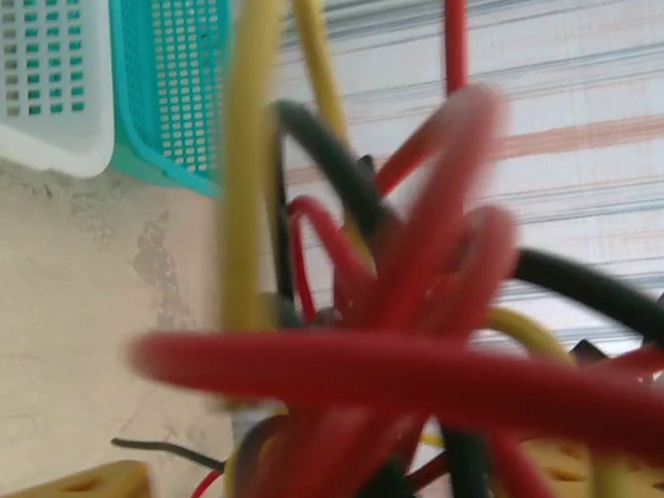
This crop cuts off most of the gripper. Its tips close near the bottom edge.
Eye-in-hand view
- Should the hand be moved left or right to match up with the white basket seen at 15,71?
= left
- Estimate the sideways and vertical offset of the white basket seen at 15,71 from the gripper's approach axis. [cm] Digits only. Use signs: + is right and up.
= [-19.7, 6.6]
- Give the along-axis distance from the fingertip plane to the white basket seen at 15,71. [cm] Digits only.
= 27.7
